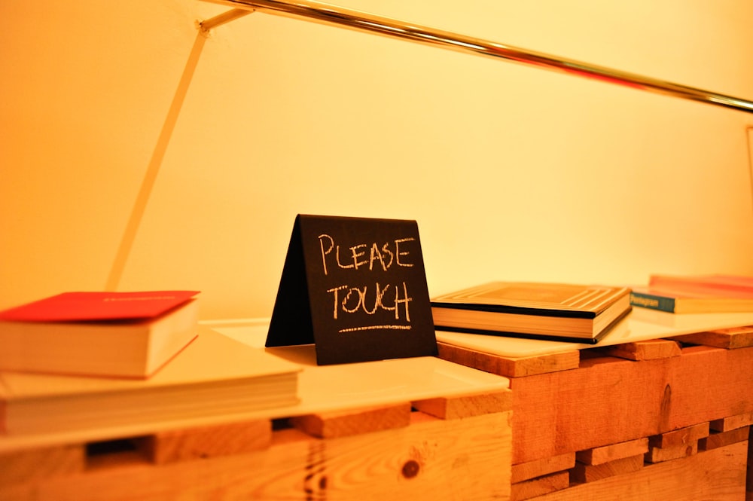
Edge to edge, how wide is the book spine @ [652, 301]? (in inches) Roughly is fine. Answer: Edge to edge, the book spine @ [652, 301] spans 1 inch.
Now determine: the metal rod @ [223, 19] or the wooden plank @ [509, 363], which is farther from the camera? Answer: Of the metal rod @ [223, 19] and the wooden plank @ [509, 363], the one with the larger depth is the metal rod.
what is distance of the stacked book @ [534, 310] to the camera
(in inches) Roughly is fine. Answer: From the viewpoint of this photo, the stacked book @ [534, 310] is 38 inches away.
The a-frame tabletop sign @ [355, 291] — depth? (in inches) Roughly is fine. Answer: In camera coordinates, the a-frame tabletop sign @ [355, 291] has a depth of 36 inches.
how long is the stacked book @ [534, 310]
(in inches) Roughly is fine. Answer: The longest visible dimension of the stacked book @ [534, 310] is 11 inches.
